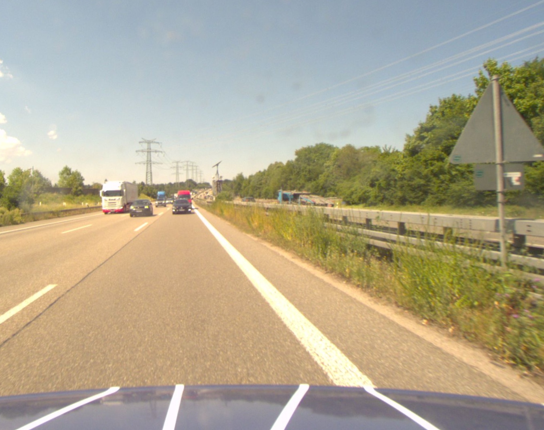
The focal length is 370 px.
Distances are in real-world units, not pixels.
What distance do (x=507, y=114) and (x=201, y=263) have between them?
21.5 ft

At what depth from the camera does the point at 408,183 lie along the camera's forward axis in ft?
160

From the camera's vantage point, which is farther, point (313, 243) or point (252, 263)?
point (313, 243)

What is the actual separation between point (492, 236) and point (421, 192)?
42719mm

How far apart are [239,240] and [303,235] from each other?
13.5 ft

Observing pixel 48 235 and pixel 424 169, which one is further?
pixel 424 169

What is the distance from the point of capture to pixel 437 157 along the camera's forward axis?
44015 millimetres

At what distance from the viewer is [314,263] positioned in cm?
890

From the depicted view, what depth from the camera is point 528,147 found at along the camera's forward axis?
5.44 m

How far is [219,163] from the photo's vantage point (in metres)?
49.1

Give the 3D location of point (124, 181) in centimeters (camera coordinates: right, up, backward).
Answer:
(-1780, 399, -4111)

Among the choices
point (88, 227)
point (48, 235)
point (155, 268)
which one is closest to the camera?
point (155, 268)

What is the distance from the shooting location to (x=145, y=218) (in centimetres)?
2911

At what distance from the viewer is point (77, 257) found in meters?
9.95

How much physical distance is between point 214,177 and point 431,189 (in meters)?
25.0

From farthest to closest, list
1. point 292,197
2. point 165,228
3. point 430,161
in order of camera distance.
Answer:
point 292,197
point 430,161
point 165,228

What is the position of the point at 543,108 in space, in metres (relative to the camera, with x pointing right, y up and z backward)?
(20.24, 8.39, -34.82)

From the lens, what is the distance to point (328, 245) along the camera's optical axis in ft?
29.6

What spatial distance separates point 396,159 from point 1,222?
1815 inches

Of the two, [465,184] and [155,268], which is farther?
[465,184]

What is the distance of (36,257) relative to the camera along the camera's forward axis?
9.90 meters

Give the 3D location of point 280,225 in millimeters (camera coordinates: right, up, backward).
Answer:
(96, -343, -12288)

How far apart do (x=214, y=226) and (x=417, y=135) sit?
1499 inches
